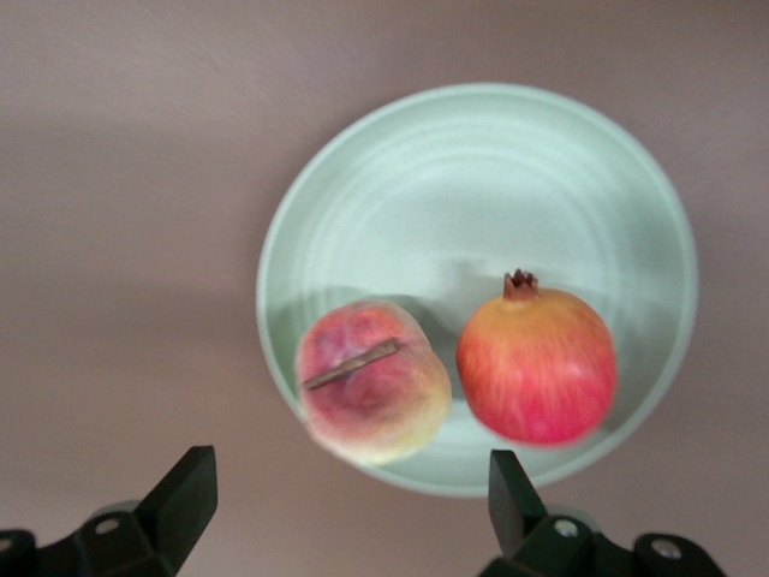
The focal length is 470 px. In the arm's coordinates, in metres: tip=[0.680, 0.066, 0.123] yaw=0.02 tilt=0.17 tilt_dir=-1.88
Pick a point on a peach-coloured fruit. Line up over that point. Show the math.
Peach-coloured fruit: at (374, 380)
Spot straight below the gripper: (368, 393)
Offset right in the image ≈ 0.002 m
Offset up in the image ≈ 0.005 m
Image right, in the arm's axes = (cos(yaw), sin(yaw)) = (cos(0.02), sin(0.02)) = (1.000, 0.020)
Image up, in the arm's axes = (-sin(yaw), cos(yaw)) = (-0.020, 1.000)
Move = offset right × image right + offset up × image up = 0.002 × (1.000, 0.020) + 0.005 × (-0.020, 1.000) = (0.002, 0.005) m
Goal = tip + move = (0.680, 0.066) + (0.002, 0.005) = (0.682, 0.071) m
Length of the move = √(0.002² + 0.005²) = 0.005 m
Lined up already (within 0.02 m)? 0.005 < 0.02, so yes
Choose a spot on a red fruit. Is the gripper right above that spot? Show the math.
Red fruit: at (537, 367)
Spot straight below the gripper: (368, 393)
Offset right in the image ≈ 0.076 m
Offset up in the image ≈ 0.010 m
Image right, in the arm's axes = (cos(yaw), sin(yaw)) = (cos(0.02), sin(0.02)) = (1.000, 0.020)
Image up, in the arm's axes = (-sin(yaw), cos(yaw)) = (-0.020, 1.000)
Move = offset right × image right + offset up × image up = 0.076 × (1.000, 0.020) + 0.010 × (-0.020, 1.000) = (0.076, 0.012) m
Goal = tip + move = (0.680, 0.066) + (0.076, 0.012) = (0.756, 0.078) m
Length of the move = √(0.076² + 0.012²) = 0.077 m
Lined up (within 0.02 m)? 0.077 ≥ 0.02, so no
